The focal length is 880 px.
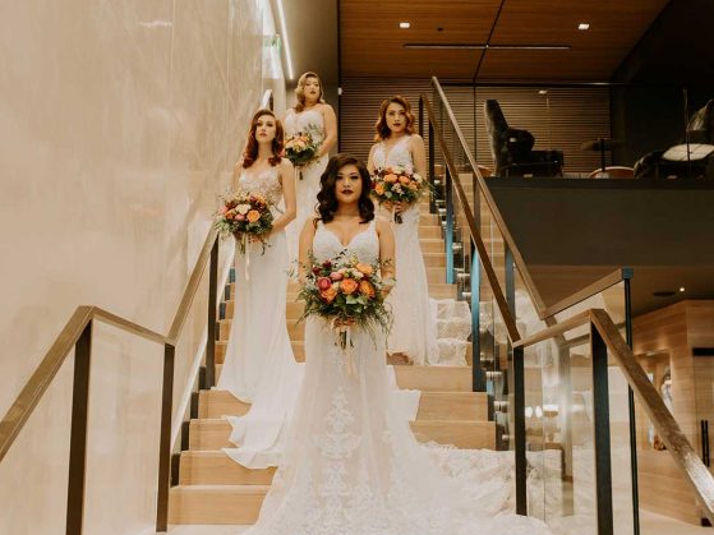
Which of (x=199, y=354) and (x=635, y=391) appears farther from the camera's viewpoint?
(x=199, y=354)

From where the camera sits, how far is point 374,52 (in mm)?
14746

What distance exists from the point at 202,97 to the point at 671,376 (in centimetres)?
1154

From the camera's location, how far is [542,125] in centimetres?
1153

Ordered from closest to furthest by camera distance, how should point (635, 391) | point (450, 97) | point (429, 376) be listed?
point (635, 391), point (429, 376), point (450, 97)

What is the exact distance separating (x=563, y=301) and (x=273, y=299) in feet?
9.31

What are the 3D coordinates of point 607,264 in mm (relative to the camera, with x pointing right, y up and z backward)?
(2813, 29, -9942)

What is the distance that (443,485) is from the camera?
4.55 metres

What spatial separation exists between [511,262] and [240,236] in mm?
2077

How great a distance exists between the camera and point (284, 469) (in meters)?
4.54

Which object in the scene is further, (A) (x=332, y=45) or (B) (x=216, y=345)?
(A) (x=332, y=45)

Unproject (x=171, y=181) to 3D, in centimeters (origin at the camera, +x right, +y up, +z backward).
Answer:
(-111, 51, -530)

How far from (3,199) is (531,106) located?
9.40m

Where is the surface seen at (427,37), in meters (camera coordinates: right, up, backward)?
(1.12, 3.66, -14.09)

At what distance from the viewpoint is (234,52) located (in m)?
8.15

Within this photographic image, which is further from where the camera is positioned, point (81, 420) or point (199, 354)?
point (199, 354)

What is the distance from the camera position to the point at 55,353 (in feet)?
9.17

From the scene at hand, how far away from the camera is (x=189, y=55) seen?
5.90 meters

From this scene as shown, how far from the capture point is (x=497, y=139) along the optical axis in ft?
34.2

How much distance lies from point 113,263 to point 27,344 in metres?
1.01

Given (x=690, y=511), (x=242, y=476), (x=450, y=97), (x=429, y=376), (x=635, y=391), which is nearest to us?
(x=635, y=391)

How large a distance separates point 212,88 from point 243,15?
2.23 m

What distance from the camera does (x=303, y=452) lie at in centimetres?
449
